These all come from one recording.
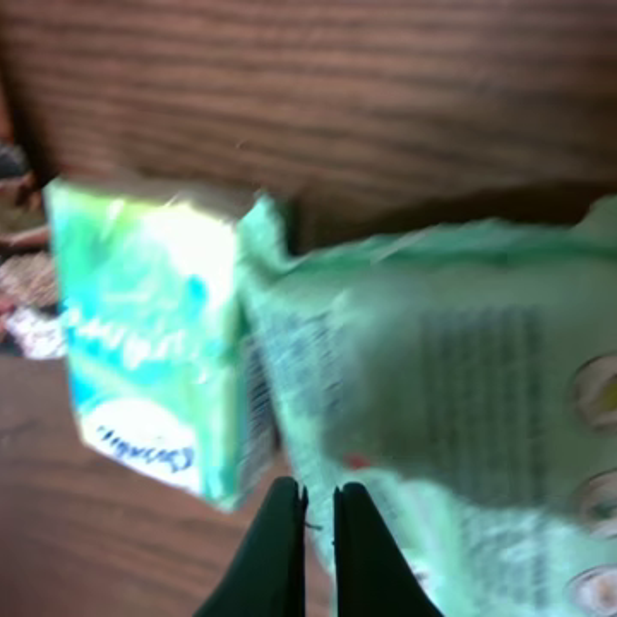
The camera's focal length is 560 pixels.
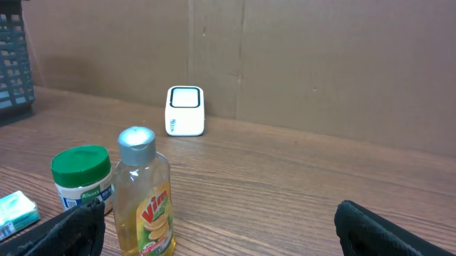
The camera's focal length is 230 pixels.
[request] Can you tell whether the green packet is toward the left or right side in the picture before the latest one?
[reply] left
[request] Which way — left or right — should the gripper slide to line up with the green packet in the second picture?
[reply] left
